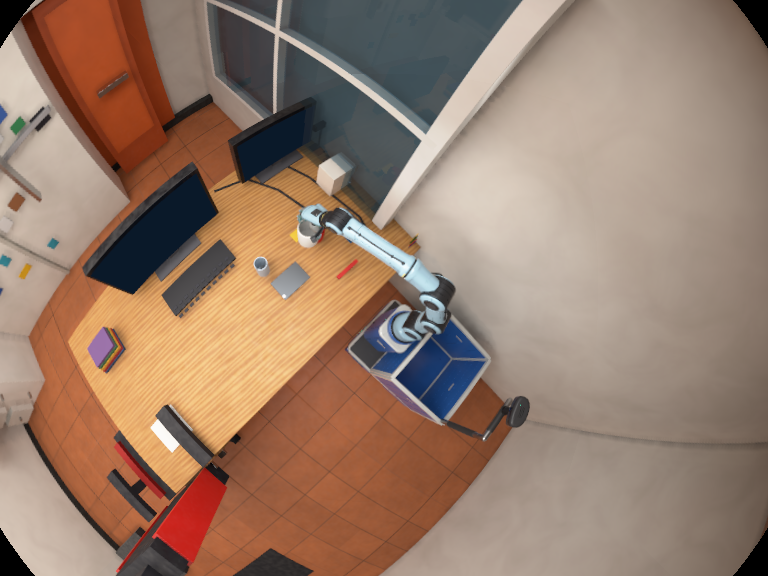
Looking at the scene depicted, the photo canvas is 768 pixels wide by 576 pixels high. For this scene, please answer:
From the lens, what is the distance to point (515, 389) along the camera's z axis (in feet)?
6.76

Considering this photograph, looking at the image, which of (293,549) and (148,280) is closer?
(148,280)

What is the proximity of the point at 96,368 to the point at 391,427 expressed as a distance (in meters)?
2.20

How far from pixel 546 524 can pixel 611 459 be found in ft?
2.22

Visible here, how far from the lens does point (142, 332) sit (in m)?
1.05

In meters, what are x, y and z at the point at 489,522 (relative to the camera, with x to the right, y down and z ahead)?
(0.896, 1.991, 1.588)

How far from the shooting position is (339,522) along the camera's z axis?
1734 mm

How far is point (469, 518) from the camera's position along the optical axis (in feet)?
5.80

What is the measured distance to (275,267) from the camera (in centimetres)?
136.0

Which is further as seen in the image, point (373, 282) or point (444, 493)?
point (444, 493)

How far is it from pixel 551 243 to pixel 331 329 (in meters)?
1.11

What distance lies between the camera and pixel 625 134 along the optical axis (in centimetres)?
46.5

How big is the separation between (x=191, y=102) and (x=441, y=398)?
3788mm

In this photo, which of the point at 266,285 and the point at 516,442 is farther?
the point at 516,442

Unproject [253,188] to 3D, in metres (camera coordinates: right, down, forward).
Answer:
(-0.767, -0.585, 1.405)

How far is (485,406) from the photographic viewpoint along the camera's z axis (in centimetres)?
236.6

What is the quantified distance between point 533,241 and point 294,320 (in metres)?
1.19

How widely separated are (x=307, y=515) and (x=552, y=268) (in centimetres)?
251.8

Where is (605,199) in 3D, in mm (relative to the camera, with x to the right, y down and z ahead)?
(724, -289, 653)

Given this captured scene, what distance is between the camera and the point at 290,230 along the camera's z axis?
142.5 centimetres

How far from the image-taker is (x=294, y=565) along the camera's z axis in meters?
1.47
